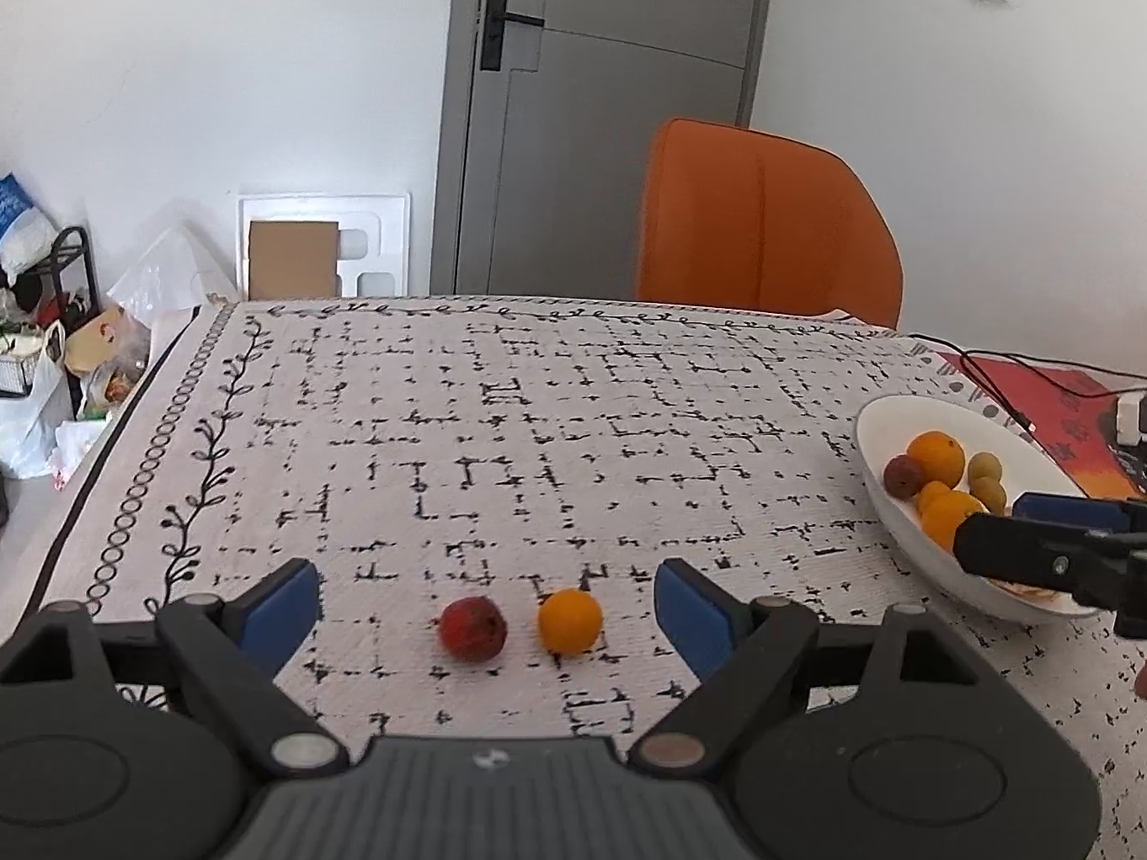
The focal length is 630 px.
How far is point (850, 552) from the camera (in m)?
0.28
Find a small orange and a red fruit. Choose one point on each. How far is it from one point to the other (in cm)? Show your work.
Small orange: pixel (568, 615), depth ≈ 21.9 cm
Red fruit: pixel (470, 623), depth ≈ 21.1 cm
Gap across the image ≈ 3.5 cm
Depth gap = 21.9 − 21.1 = 0.8 cm
Straight-line distance = √(gap across the image² + depth gap²) = √(3.5² + 0.8²) = 3.6 cm
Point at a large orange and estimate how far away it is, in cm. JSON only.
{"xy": [942, 517], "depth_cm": 26.4}
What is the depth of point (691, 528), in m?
0.29
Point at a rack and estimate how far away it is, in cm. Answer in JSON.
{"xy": [72, 246], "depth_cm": 139.5}
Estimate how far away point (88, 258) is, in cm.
146.8
